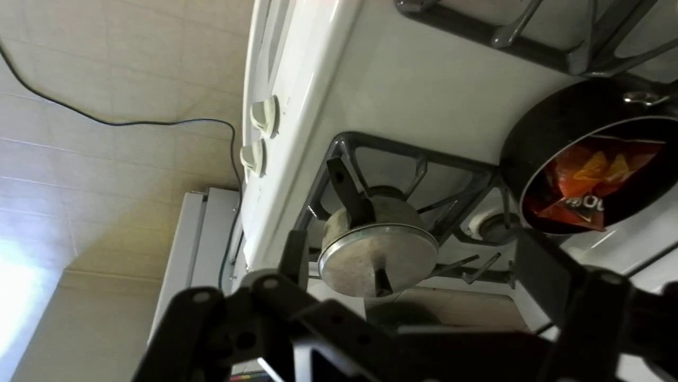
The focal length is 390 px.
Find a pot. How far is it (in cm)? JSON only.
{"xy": [380, 247], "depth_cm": 46.9}
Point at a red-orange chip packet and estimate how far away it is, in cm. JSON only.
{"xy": [594, 166], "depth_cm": 41.2}
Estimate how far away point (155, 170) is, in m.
1.718
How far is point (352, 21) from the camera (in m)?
0.363
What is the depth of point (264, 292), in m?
0.111
